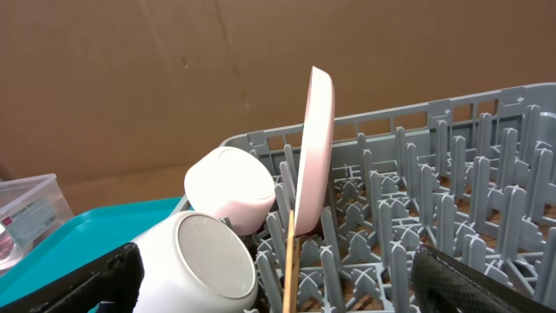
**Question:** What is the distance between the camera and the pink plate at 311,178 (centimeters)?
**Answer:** 23.5 cm

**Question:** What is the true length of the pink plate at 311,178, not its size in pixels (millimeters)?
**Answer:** 149 mm

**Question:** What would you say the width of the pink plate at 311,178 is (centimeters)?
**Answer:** 2.4 cm

